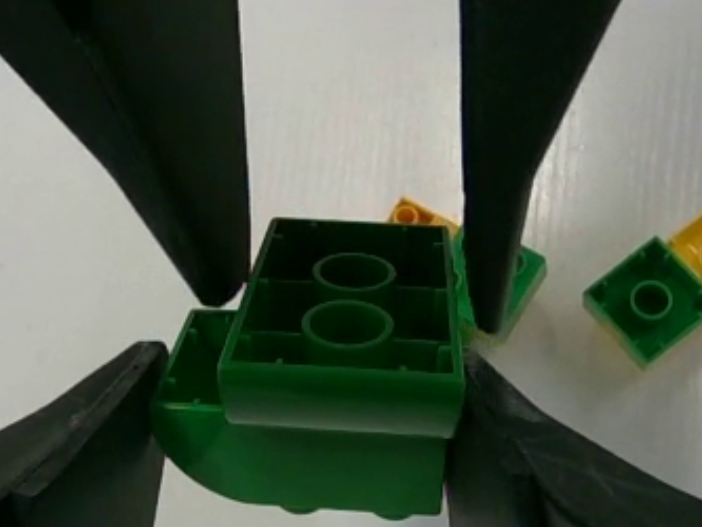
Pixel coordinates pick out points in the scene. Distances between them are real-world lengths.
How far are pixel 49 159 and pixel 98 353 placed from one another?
4.10 inches

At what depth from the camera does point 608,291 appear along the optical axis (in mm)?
279

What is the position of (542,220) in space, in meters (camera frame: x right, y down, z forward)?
(0.076, -0.017, 0.329)

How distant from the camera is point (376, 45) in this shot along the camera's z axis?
1.216 ft

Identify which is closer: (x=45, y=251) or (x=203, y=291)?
(x=203, y=291)

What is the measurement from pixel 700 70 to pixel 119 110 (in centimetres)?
28.5

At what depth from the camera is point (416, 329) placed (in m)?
0.127

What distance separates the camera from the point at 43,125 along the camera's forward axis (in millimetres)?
405

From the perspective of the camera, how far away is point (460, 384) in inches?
4.12

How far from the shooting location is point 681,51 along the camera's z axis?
335 millimetres

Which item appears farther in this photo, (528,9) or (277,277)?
(277,277)

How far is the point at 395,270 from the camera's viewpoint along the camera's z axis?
0.138m

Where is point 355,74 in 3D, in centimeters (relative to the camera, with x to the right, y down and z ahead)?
(0.2, -8.4, 36.9)

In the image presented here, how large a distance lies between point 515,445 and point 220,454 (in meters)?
0.051

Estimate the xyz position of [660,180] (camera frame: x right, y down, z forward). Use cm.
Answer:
(12.0, -3.2, 32.2)

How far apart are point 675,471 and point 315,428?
0.223 m

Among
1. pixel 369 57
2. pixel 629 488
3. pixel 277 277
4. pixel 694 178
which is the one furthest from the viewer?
pixel 369 57

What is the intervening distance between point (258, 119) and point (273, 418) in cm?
28.3

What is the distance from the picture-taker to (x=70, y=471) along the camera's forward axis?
0.313 feet

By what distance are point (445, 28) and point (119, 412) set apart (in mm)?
287

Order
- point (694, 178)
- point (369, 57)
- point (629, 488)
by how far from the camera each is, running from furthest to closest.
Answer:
point (369, 57) → point (694, 178) → point (629, 488)

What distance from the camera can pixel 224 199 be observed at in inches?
5.65

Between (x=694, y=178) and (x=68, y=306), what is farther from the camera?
(x=68, y=306)
